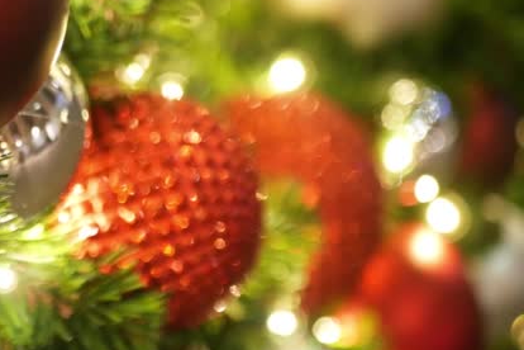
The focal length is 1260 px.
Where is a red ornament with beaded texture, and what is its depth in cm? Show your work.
Position in the image: (166, 202)
Edges: (110, 108), (224, 296)
Apparent span = sqrt((224 - 110)^2 + (296 - 108)^2) = 220 px
Actual span: about 7.8 cm
Depth = focal length * actual span / apparent span = 1260 * 7.8 / 220 = 44.7 cm
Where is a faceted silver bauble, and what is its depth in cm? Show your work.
Position in the image: (44, 142)
Edges: (20, 217), (70, 65)
Apparent span = sqrt((70 - 20)^2 + (217 - 65)^2) = 160 px
Actual span: about 5.4 cm
Depth = focal length * actual span / apparent span = 1260 * 5.4 / 160 = 42.5 cm
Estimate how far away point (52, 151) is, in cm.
42.1
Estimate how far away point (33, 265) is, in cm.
43.3
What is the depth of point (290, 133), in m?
0.570
